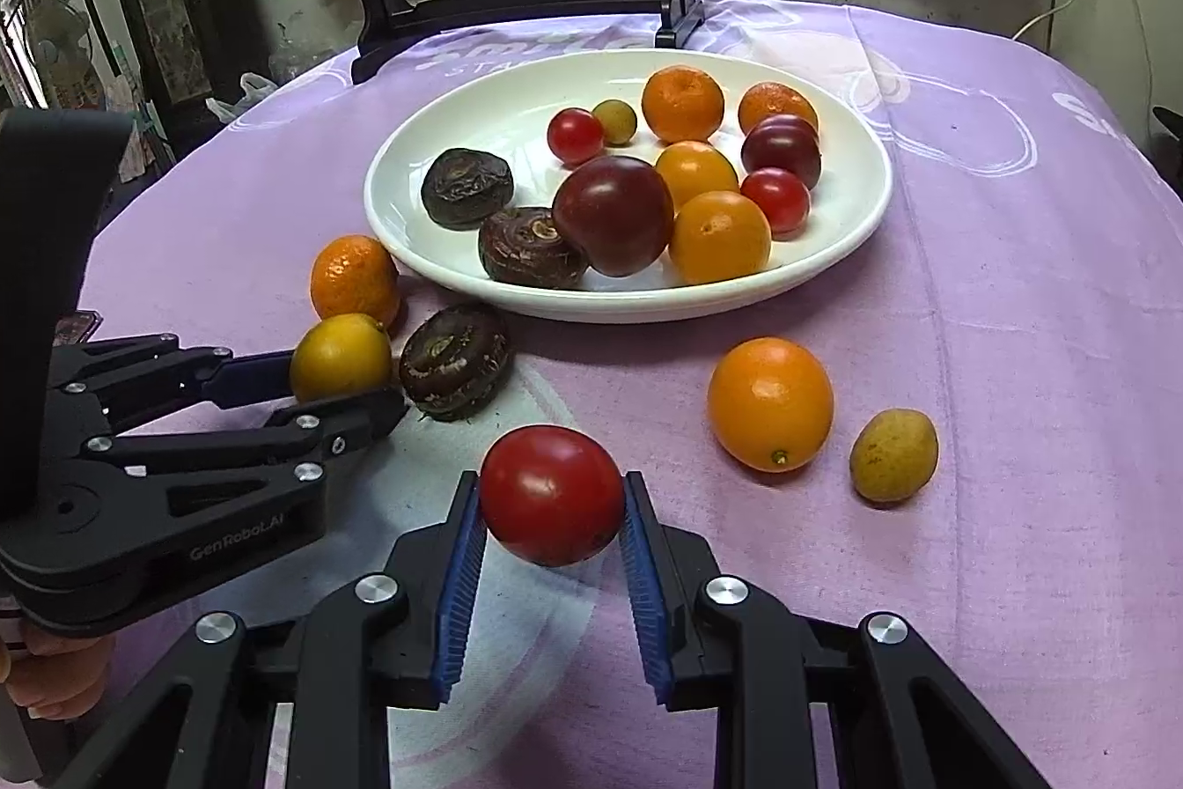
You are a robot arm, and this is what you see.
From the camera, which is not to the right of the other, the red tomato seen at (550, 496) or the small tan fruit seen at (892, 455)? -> the red tomato
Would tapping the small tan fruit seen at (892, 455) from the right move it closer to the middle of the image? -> yes
